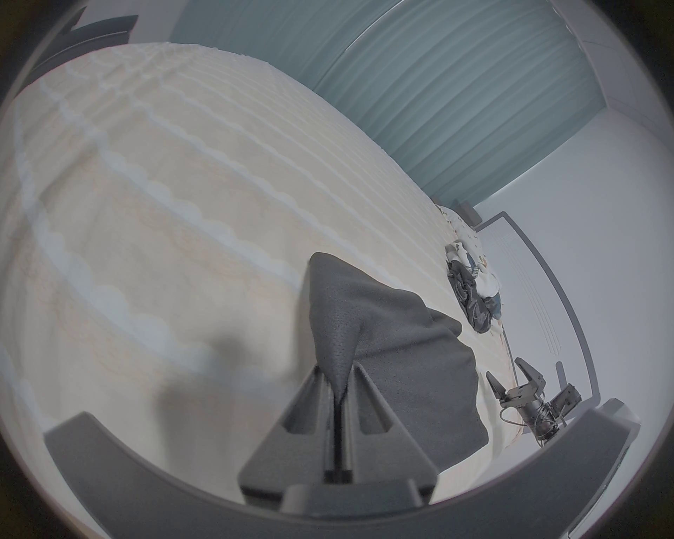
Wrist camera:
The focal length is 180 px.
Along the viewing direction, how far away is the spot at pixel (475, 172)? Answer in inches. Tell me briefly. The depth is 48.8 inches.
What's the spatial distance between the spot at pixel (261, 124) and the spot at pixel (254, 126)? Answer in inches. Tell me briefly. My estimate is 1.0 inches.
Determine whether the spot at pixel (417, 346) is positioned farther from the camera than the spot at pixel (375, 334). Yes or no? yes
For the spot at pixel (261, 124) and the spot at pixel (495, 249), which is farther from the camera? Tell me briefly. It would be the spot at pixel (495, 249).
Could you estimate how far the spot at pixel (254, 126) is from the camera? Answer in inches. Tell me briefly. Around 8.0 inches.
